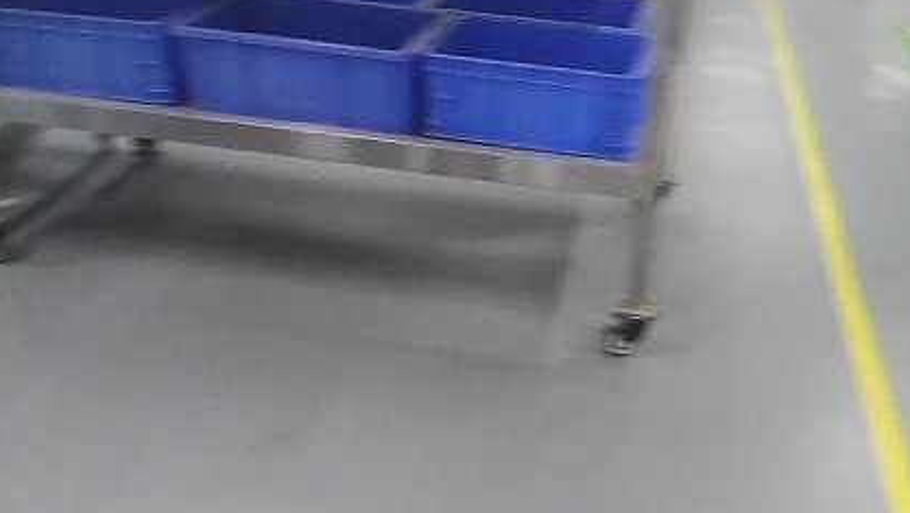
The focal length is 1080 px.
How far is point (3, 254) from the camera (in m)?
2.396
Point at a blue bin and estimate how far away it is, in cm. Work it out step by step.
Position in the image: (540, 86)
Opposite edges: (426, 74), (645, 97)
Size in the image = sqrt((645 - 426)^2 + (97 - 74)^2) = 220 px
True size: about 41.4 cm
Depth = focal length * true size / size in the image = 1080 * 41.4 / 220 = 203.2 cm
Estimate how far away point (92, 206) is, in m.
2.660
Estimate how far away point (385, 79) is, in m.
2.027
